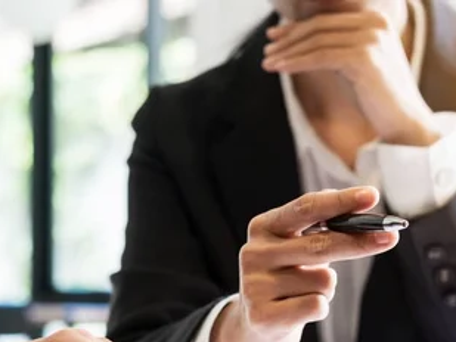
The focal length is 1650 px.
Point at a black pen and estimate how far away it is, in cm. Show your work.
Pixel: (363, 224)
Opposite edges: (313, 227), (409, 223)
Apparent size = sqrt((409 - 313)^2 + (227 - 223)^2) = 96 px
True size: about 6.0 cm
Depth = focal length * true size / apparent size = 1650 * 6.0 / 96 = 103.1 cm
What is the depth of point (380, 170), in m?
1.451
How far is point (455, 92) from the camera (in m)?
1.612
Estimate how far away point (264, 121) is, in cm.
160.8
